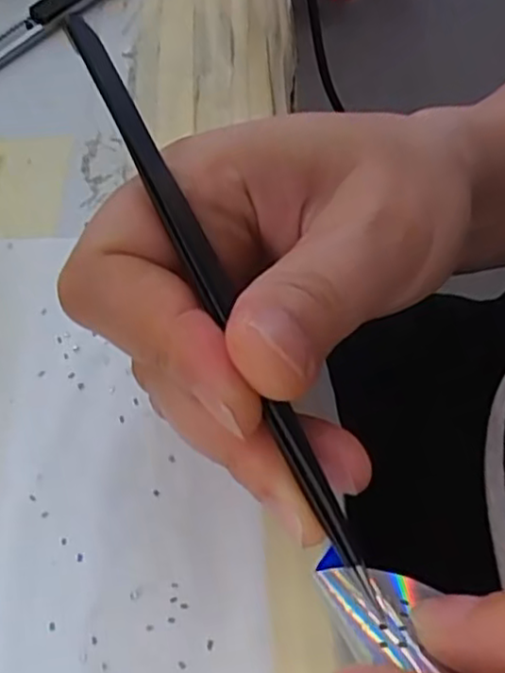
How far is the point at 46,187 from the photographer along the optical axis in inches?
9.42

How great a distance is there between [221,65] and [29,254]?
0.387 ft

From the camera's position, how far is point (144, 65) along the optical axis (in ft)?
0.916

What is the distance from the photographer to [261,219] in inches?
5.95

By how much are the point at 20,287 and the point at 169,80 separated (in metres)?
0.111

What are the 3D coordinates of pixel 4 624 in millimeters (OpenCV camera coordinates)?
(-59, 69, 161)

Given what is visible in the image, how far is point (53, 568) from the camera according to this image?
0.554 ft

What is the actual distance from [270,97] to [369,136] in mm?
123

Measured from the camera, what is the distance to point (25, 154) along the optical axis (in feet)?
0.812

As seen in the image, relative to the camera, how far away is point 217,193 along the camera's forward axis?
5.69 inches

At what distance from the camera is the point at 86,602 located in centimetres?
16.5

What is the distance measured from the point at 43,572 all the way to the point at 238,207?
0.333ft

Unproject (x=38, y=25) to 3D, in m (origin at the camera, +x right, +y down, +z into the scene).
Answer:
(-0.091, -0.131, 0.282)

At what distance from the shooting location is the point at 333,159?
157 millimetres

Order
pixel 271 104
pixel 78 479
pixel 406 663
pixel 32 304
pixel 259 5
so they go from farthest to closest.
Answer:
pixel 259 5, pixel 271 104, pixel 32 304, pixel 78 479, pixel 406 663

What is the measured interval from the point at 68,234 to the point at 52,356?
48 millimetres

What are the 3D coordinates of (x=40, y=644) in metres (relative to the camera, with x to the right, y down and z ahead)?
(-0.050, 0.072, 0.159)

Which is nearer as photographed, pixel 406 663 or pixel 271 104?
pixel 406 663

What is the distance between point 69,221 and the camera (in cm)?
23.2

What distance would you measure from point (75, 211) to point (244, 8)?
13.8cm

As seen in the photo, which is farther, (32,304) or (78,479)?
(32,304)

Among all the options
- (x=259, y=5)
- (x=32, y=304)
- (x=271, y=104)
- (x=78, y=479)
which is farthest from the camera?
(x=259, y=5)

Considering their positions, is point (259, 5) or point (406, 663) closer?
point (406, 663)
